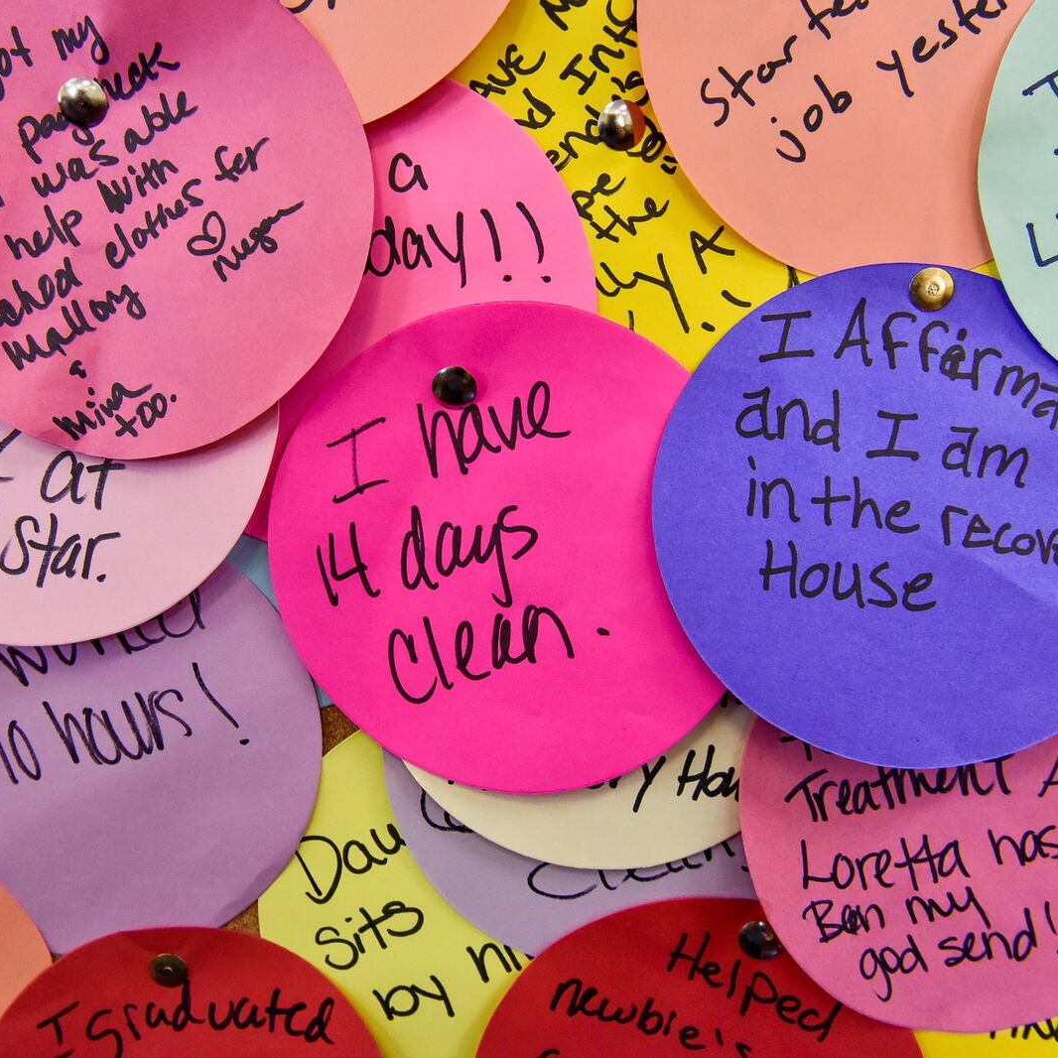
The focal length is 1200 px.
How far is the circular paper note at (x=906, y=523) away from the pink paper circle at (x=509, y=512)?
7.8 centimeters.

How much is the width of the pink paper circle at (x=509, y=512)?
9.9 centimeters.

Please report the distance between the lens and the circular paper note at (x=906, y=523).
23.3 centimeters.

